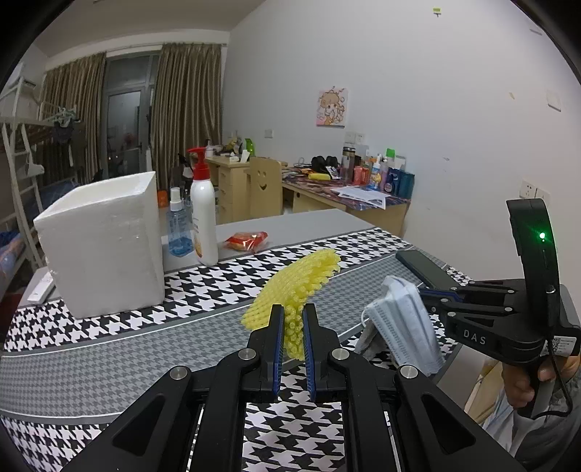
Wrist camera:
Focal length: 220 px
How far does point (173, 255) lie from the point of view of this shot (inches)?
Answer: approx. 15 in
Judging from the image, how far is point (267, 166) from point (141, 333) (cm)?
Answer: approx. 108 cm
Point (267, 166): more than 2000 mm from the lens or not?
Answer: no
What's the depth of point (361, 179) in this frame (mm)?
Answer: approx. 1209 mm
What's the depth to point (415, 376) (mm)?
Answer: approx. 56 mm
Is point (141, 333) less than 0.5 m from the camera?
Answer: yes
